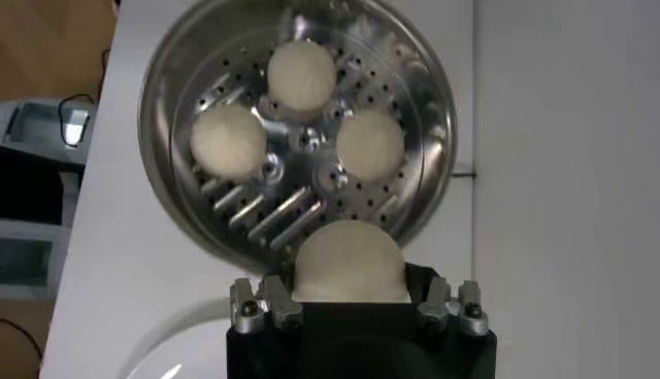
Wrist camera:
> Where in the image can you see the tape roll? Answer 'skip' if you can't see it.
skip
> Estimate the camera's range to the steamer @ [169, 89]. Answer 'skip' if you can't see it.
13.1 in
